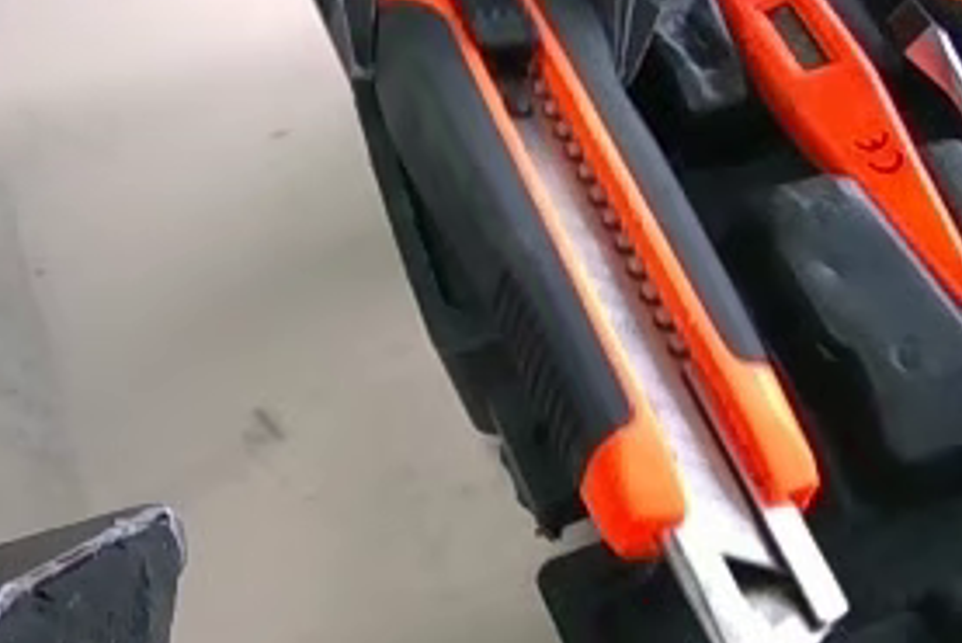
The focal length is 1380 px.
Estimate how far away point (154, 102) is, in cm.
25.8
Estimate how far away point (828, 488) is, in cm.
19.6
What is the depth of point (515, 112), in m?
0.20
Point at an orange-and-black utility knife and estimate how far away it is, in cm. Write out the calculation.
Location: (515, 126)
Edge pixels: (497, 327), (699, 226)
Apparent size = √((699 - 497)² + (327 - 226)²) = 226 px
Actual size ≈ 3.0 cm
Distance from the camera = focal length · actual size / apparent size = 1380 · 3.0 / 226 = 18.3 cm
